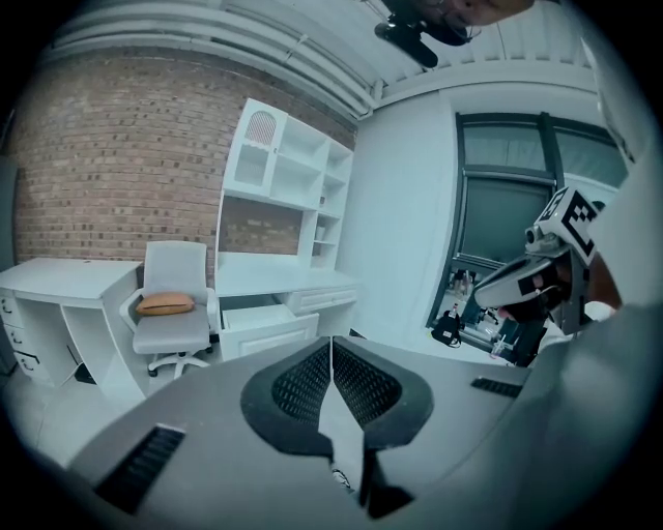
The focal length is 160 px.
Report the depth value at point 290,184. In metres, please. A rough figure will do. Answer in JSON. Answer: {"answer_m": 1.2}
I need to know: is point 217,314 over 0.98 meters from the camera? Answer in JSON. Answer: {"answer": false}
Is it point 394,222 or point 229,218 that's closer to the camera? Answer in JSON. Answer: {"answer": "point 229,218"}
distance camera point 413,190
In metres, please. A rough figure will do. Answer in JSON. Answer: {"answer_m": 1.2}
